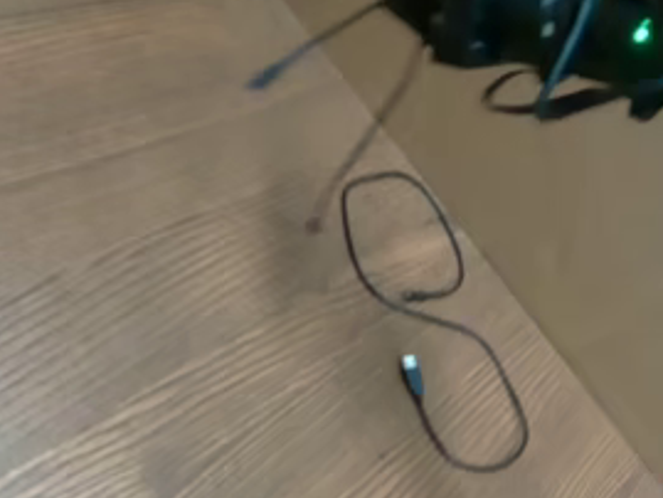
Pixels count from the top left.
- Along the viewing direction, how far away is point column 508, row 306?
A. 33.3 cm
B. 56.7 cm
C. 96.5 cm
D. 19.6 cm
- C
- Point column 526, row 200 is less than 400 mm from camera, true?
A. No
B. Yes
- A
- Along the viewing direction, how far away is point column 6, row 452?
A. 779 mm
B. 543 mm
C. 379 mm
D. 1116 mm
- B
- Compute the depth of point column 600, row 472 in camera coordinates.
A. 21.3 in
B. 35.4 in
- B
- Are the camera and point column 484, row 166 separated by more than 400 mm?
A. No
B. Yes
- B
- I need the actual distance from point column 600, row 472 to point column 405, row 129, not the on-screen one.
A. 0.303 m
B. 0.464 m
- B
